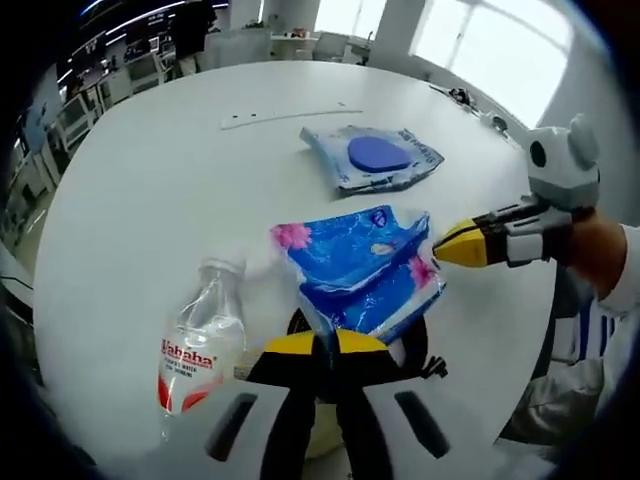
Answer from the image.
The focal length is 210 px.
pixel (359, 251) camera distance ... 6.2in
depth to pixel (154, 281) ... 5.6in
camera depth of pixel (388, 157) ... 10.9in
Distance (pixel (154, 281), pixel (447, 266)) ... 11.8in
pixel (447, 266) z distance from camera ... 8.2in
